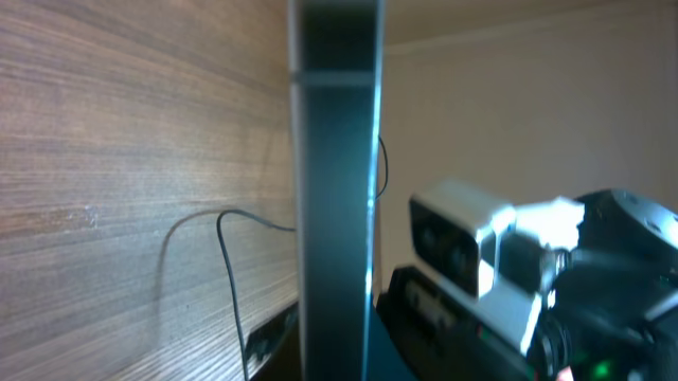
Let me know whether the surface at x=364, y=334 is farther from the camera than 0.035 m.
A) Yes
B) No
A)
